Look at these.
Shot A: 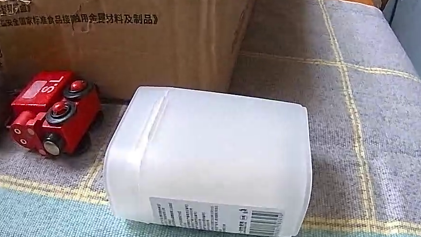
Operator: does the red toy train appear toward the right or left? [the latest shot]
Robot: left
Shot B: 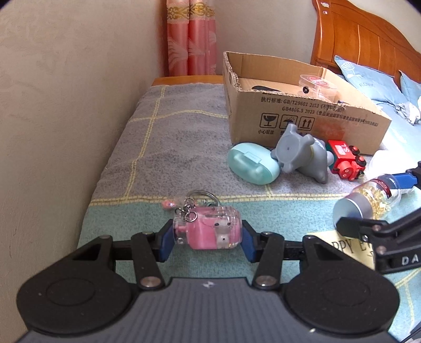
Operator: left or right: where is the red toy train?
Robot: right
